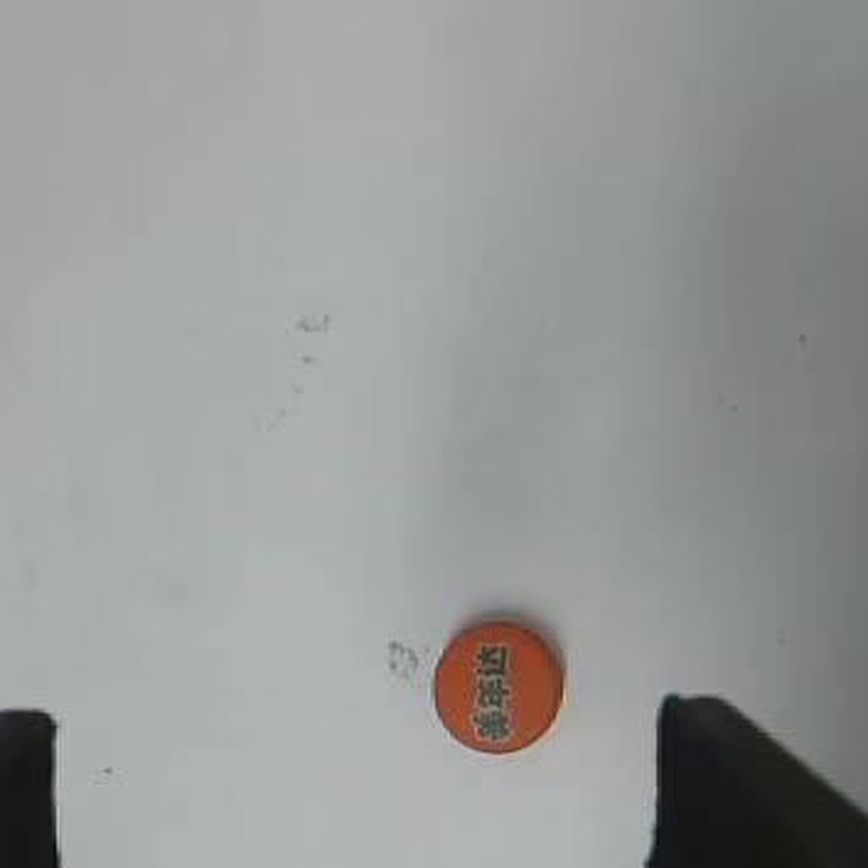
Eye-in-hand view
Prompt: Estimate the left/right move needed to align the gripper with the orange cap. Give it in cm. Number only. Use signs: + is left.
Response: -3.4

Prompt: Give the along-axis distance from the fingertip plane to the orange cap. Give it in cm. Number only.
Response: 13.2

